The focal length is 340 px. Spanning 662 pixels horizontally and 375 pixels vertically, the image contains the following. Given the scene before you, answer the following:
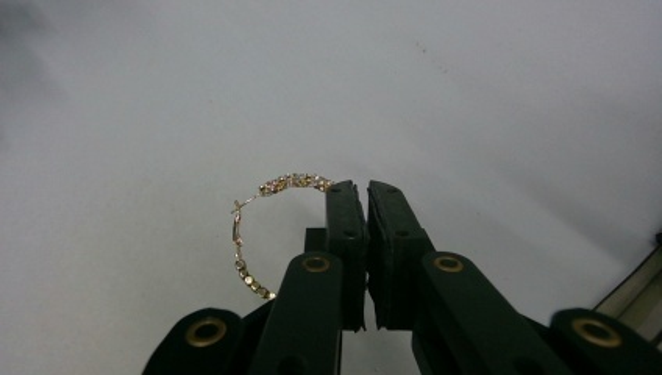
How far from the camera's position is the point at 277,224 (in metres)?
0.15

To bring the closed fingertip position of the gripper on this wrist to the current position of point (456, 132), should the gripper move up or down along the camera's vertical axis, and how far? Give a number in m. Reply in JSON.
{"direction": "up", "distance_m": 0.036}

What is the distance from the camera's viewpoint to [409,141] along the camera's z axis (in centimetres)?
16.5

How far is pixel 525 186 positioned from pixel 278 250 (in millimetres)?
112

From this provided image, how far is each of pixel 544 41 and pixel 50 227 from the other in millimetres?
273

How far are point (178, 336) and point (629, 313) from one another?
0.497ft

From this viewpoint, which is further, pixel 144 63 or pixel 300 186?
pixel 144 63

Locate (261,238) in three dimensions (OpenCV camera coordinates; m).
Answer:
(-0.030, 0.022, 0.151)

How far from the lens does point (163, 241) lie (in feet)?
0.51

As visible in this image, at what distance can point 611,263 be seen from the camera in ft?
0.43

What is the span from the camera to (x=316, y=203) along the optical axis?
156 millimetres

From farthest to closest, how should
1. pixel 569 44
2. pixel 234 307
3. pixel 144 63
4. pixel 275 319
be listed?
pixel 144 63 > pixel 569 44 > pixel 234 307 > pixel 275 319

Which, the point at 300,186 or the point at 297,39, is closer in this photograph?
the point at 300,186

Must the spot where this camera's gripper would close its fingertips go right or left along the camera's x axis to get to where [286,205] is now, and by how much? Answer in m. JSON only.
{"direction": "left", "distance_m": 0.029}

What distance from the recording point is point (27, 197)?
0.570 feet

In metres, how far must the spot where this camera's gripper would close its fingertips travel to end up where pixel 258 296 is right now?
0.06

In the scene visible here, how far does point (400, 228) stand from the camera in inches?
3.23

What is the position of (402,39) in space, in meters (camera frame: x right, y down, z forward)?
(0.042, -0.085, 0.194)

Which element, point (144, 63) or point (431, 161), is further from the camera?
point (144, 63)

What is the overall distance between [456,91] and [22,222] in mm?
229

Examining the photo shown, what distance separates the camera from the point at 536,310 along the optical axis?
0.13m

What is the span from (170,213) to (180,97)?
0.07 m

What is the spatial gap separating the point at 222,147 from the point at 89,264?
0.08 metres

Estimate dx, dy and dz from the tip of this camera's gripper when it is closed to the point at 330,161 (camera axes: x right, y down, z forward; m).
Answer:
(-0.009, -0.021, 0.052)

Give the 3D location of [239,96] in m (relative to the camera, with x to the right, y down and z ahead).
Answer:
(-0.050, -0.051, 0.188)

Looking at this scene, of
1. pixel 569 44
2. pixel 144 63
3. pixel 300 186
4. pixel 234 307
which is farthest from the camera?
pixel 144 63

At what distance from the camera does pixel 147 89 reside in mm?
198
